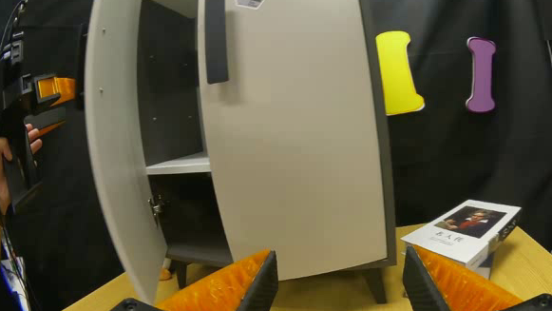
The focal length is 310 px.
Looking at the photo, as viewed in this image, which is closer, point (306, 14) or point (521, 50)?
point (306, 14)

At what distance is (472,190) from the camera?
3.008ft

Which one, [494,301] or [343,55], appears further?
[343,55]

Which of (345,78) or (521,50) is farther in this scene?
(521,50)

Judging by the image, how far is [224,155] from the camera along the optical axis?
0.399 metres

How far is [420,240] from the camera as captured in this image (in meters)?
0.541

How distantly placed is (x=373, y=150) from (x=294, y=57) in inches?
6.79

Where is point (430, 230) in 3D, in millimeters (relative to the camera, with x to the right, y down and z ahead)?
(322, 189, 564)

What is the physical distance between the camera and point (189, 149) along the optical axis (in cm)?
83.7

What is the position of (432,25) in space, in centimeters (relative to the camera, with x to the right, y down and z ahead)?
(49.8, -48.7, 80.2)

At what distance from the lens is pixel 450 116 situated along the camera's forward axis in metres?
0.867

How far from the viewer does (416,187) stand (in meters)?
0.957

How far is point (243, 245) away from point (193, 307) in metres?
0.325

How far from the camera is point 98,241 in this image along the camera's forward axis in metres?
0.815

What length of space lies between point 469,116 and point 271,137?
2.710ft

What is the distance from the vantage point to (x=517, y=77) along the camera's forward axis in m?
0.809

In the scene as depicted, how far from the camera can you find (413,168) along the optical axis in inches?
36.97

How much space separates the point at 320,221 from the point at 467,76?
2.731 feet

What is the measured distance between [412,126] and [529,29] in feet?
2.321

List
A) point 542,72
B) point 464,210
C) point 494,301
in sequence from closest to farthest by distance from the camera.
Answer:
point 494,301 < point 464,210 < point 542,72

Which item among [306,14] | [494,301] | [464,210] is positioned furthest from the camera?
[464,210]

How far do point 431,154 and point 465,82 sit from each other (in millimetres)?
309

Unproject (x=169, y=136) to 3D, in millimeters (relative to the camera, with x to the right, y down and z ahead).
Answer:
(-279, -52, 750)
